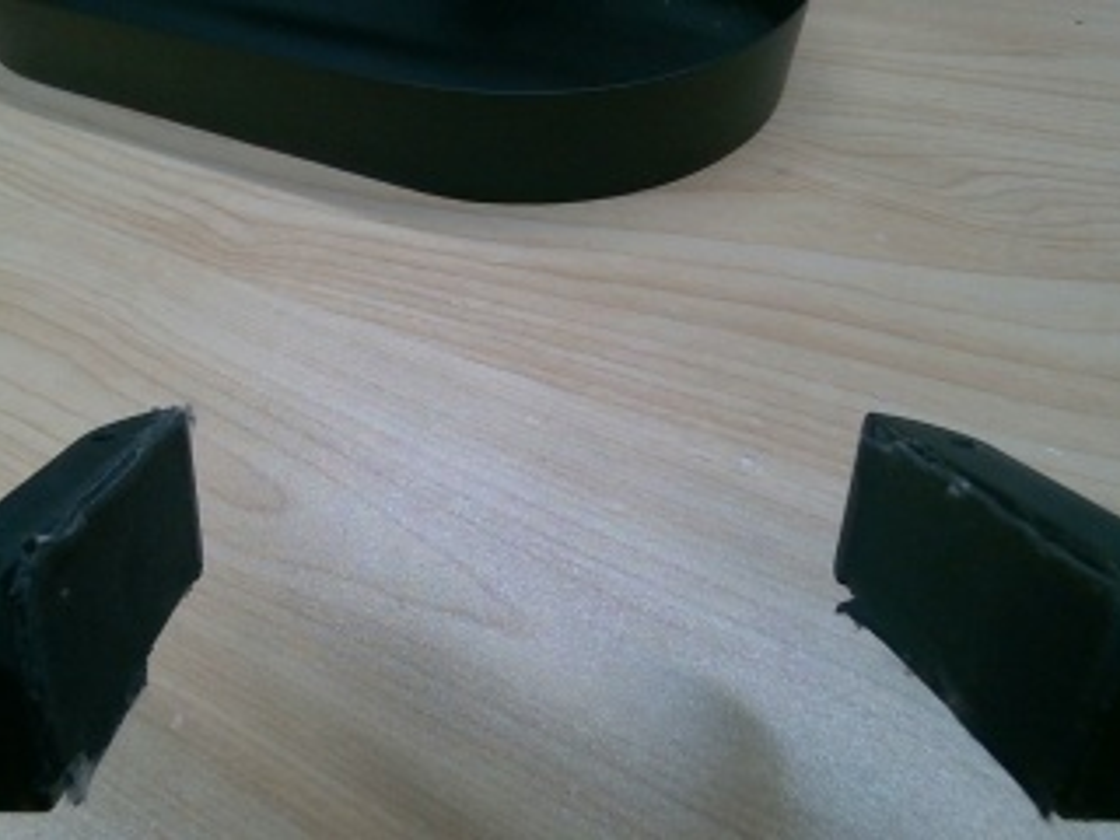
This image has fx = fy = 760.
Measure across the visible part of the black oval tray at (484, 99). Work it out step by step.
True size ≈ 19.6 cm
Opposite edges: (106, 101), (775, 101)
Size in pixels = 775 - 106 = 669 px
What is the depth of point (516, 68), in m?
0.232
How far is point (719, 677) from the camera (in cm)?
11.7
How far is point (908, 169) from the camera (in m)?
0.193
